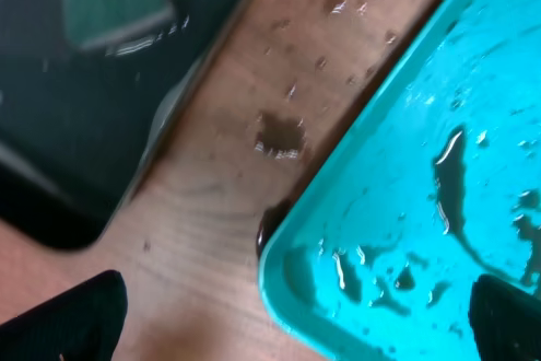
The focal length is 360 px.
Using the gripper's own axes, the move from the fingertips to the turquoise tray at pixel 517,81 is 5 inches right, 1 inch up and 5 inches forward.
